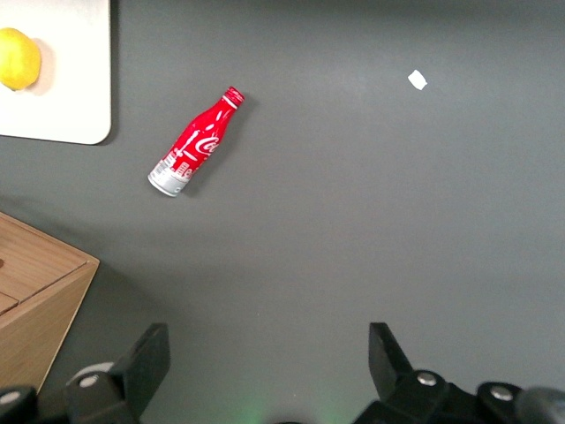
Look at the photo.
Width across the bottle, please. Answer in centimetres. Reply in plain English.
Answer:
It measures about 5.0 centimeters.
Whats the length of the bottle
Answer in centimetres. Reply in plain English.
Answer:
18.6 centimeters, roughly.
camera to the bottle distance pls
Answer in centimetres. Reply in plain English.
Answer:
49.1 centimeters or so.
